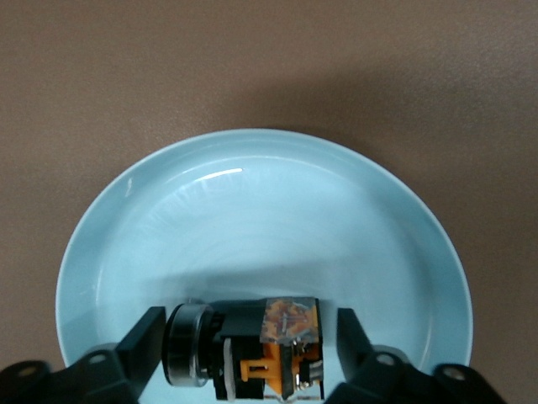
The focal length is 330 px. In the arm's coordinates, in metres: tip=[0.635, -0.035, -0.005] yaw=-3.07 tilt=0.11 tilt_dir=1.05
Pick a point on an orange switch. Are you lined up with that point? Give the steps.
Orange switch: pixel (275, 348)
Spot straight below the gripper: (251, 328)
Gap right in the picture ≈ 0.014 m
Gap up in the picture ≈ 0.012 m (as if seen from straight overhead; perspective puts the point's pixel below the landing spot)
Picture right, in the arm's axes = (cos(yaw), sin(yaw)) = (cos(-3.07), sin(-3.07)) = (-0.997, -0.072)
Picture up, in the arm's axes = (-sin(yaw), cos(yaw)) = (0.072, -0.997)
Move = gap right × picture right + gap up × picture up = 0.014 × (-0.997, -0.072) + 0.012 × (0.072, -0.997) = (-0.013, -0.013) m
Goal = tip + move = (0.635, -0.035) + (-0.013, -0.013) = (0.622, -0.048) m
Distance to move = √((-0.013)² + (-0.013)²) = 0.018 m
Lined up (within 0.02 m)? 0.018 < 0.02, so yes
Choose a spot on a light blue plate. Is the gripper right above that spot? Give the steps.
Light blue plate: pixel (252, 167)
Spot straight below the gripper: (251, 328)
Gap right in the picture ≈ 0.005 m
Gap up in the picture ≈ 0.082 m
Picture right, in the arm's axes = (cos(yaw), sin(yaw)) = (cos(-3.07), sin(-3.07)) = (-0.997, -0.072)
Picture up, in the arm's axes = (-sin(yaw), cos(yaw)) = (0.072, -0.997)
Move = gap right × picture right + gap up × picture up = 0.005 × (-0.997, -0.072) + 0.082 × (0.072, -0.997) = (0.001, -0.082) m
Goal = tip + move = (0.635, -0.035) + (0.001, -0.082) = (0.636, -0.117) m
Distance to move = √(0.001² + (-0.082)²) = 0.082 m
Lined up (within 0.02 m)? 0.082 ≥ 0.02, so no
